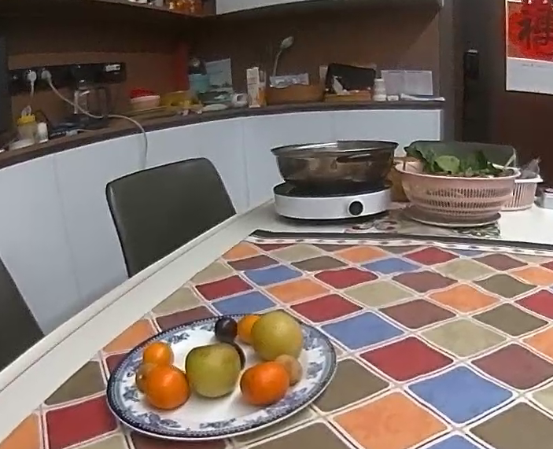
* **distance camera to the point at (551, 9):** 2041 mm
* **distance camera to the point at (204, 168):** 1271 mm
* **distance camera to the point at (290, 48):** 2381 mm
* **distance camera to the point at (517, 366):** 401 mm
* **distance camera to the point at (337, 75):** 2278 mm
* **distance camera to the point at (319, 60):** 2349 mm
